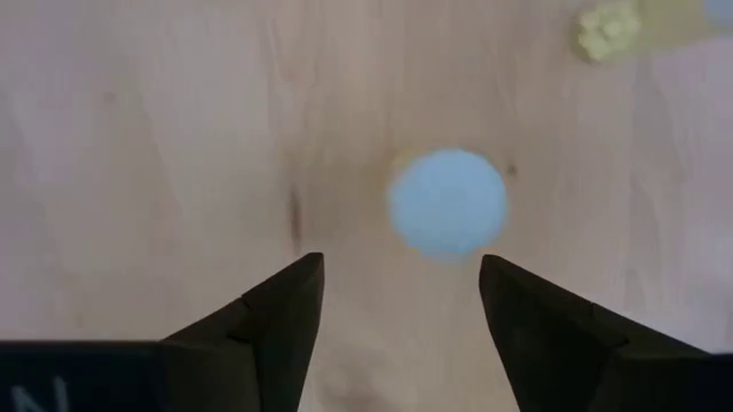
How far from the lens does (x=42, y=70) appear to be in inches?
5.18

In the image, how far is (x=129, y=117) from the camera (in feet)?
0.446

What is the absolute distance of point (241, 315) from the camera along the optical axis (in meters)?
0.069

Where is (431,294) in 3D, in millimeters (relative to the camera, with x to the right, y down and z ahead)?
(26, 36, 156)

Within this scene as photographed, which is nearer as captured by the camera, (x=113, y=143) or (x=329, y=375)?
(x=113, y=143)

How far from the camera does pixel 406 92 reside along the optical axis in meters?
0.138

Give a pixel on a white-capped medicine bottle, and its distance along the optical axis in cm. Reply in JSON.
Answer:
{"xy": [446, 205], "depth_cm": 8.5}

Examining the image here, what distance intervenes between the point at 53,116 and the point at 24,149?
0.68 inches

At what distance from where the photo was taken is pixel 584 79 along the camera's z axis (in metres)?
0.140

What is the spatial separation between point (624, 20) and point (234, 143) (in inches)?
6.04

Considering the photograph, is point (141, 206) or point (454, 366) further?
point (454, 366)

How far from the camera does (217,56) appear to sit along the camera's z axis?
0.133m

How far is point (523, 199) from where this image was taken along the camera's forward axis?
14.9 cm

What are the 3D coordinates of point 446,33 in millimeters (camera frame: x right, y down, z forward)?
(28, -64, 135)

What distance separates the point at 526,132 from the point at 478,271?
59 millimetres

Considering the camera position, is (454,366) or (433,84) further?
(454,366)

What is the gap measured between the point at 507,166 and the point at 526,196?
0.048 feet

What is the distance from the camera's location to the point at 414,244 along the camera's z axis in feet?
0.287
